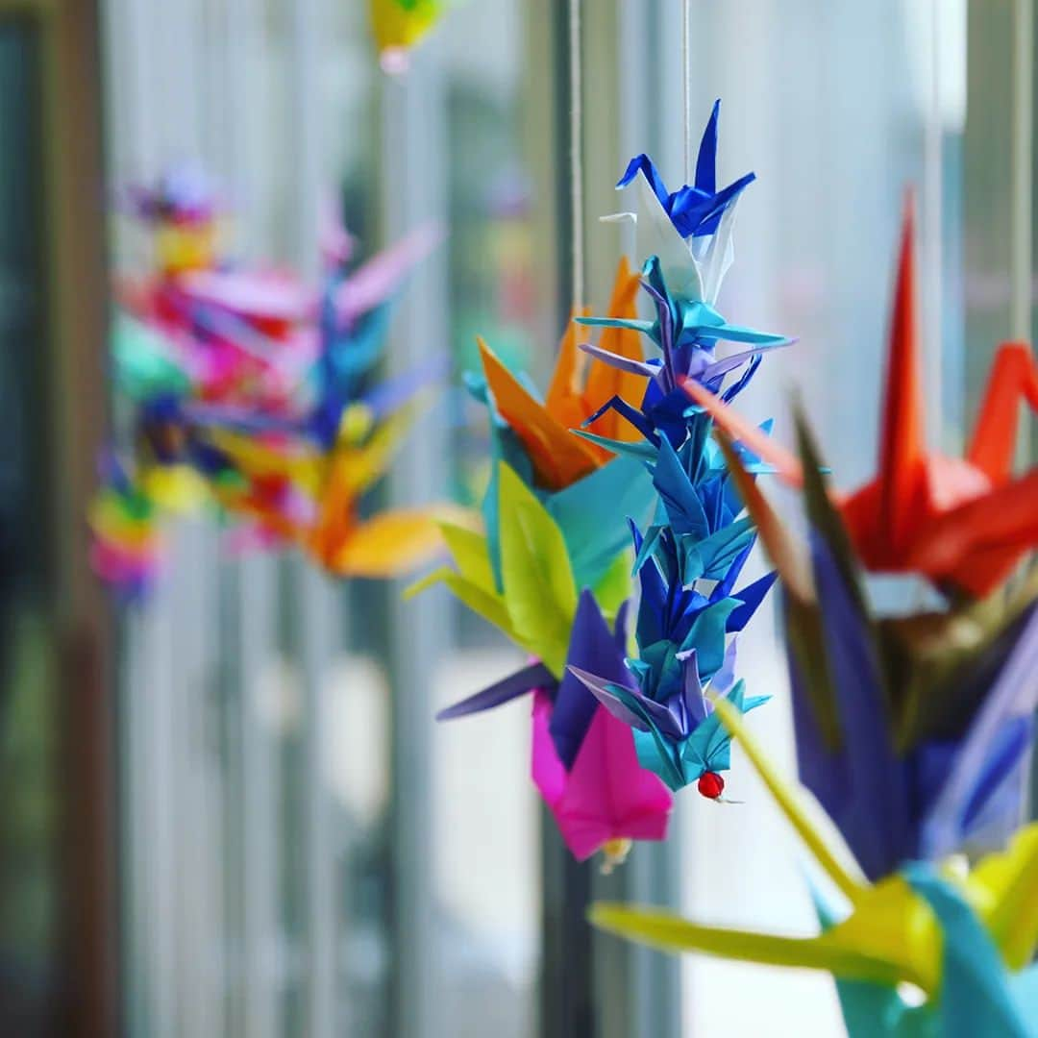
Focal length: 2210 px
The estimated depth of the yellow origami wing at column 469, row 578 from the camera is 24.4 inches.
From the lens, the point at column 929, row 679 is about 20.0 inches away.
Looking through the camera, the point at column 958, row 707 is about 20.0 inches away.
The z-distance from the camera to the orange paper crane at column 572, row 397 is 23.4 inches.
The real-world distance between the orange paper crane at column 572, row 397 and the yellow origami wing at column 469, row 578 is approximately 2.4 inches.
The distance between the lens and the point at column 1016, row 689 is 19.9 inches.
From the lens, the point at column 924, row 689 is about 20.0 inches away.
